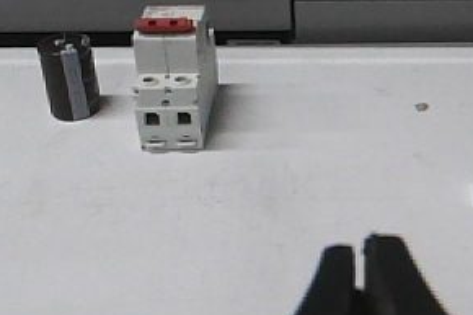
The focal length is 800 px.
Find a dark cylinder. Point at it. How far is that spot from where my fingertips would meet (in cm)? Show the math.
Where the fingertips would meet: pixel (375, 304), depth ≈ 11.7 cm
Dark cylinder: pixel (64, 53), depth ≈ 47.4 cm
Ahead = object depth - fingertip depth = 47.4 - 11.7 = 35.7 cm
Right of the fingertips ≈ -17.4 cm
Down from the fingertips ≈ -5.0 cm
Straight-line distance = √(ahead² + right² + down²) = √(35.7² + (-17.4)² + (-5.0)²) = 40.0 cm
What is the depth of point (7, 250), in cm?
38.9
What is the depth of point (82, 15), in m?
0.569
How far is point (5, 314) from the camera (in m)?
0.352
